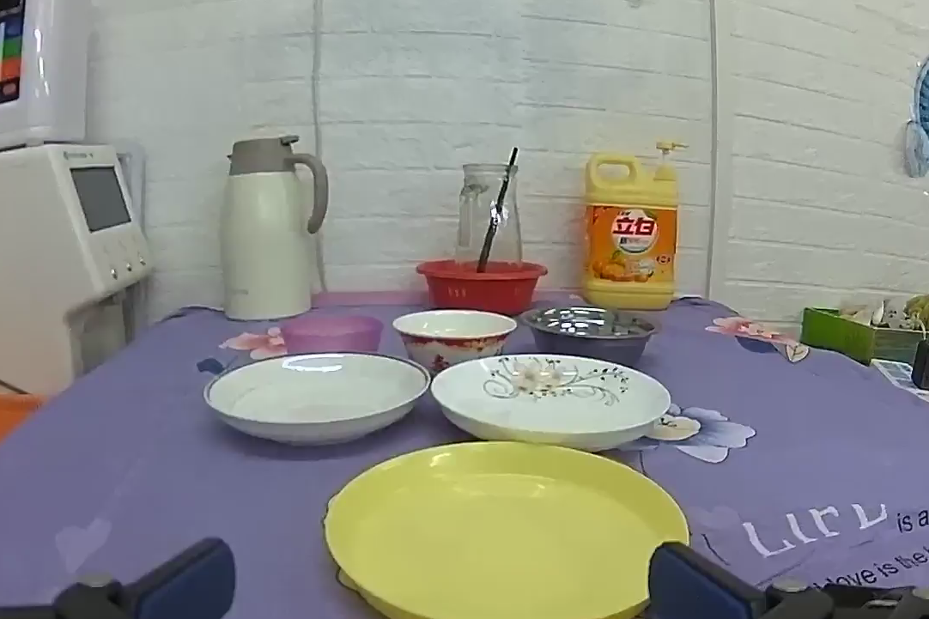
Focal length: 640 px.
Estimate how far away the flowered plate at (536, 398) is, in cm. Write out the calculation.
Physical size ≈ 17.5 cm
Edges: (432, 386), (664, 413)
Apparent size = √((664 − 432)² + (413 − 386)²) = 234 px
Distance = focal length × physical size / apparent size = 640 × 17.5 / 234 = 47.9 cm
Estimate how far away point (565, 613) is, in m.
0.267
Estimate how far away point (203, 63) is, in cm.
87.1
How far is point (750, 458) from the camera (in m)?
0.423
